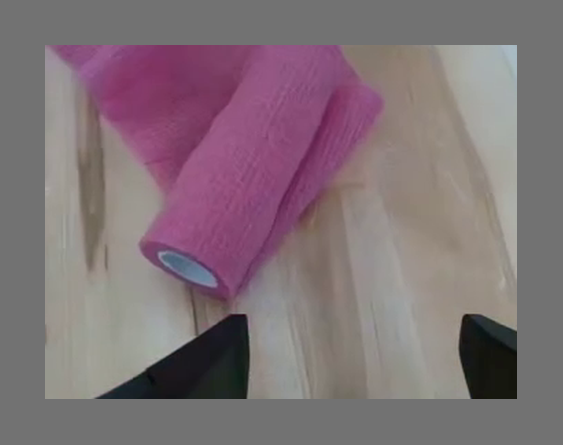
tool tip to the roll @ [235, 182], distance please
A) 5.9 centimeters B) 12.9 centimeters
A) 5.9 centimeters
